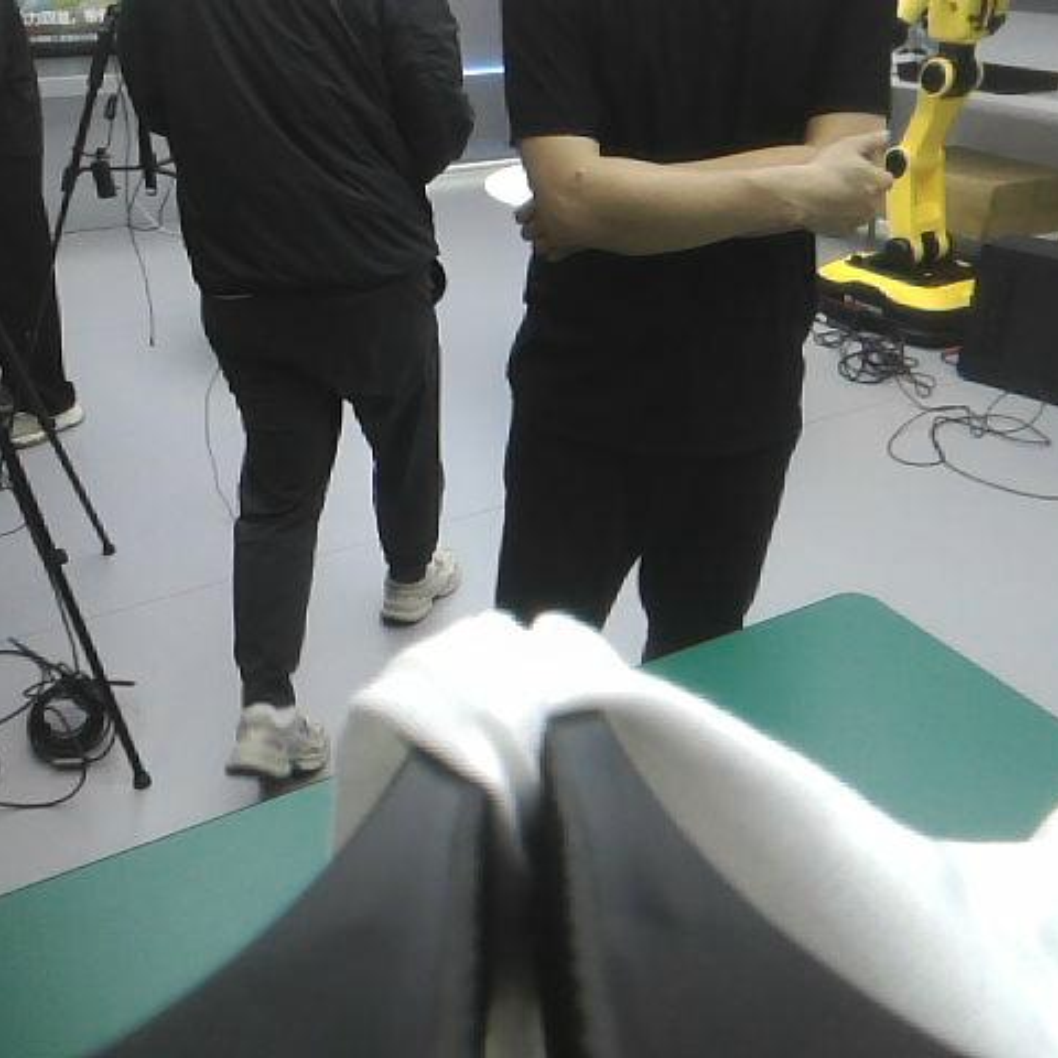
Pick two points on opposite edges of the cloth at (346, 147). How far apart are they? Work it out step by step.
Physical span ~ 42.3 cm
Edge pixels: (173, 147), (463, 147)
Span in the image = 463 - 173 = 290 px
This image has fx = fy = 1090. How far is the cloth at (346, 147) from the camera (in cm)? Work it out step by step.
Depth = focal length * physical span / span in the image = 1090 * 42.3 / 290 = 159.0 cm
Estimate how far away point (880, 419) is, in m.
3.56
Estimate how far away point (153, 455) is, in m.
3.22
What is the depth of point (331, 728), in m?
2.15
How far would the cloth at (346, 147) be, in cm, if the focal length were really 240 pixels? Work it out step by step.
Depth = focal length * physical span / span in the image = 240 * 42.3 / 290 = 35.0 cm
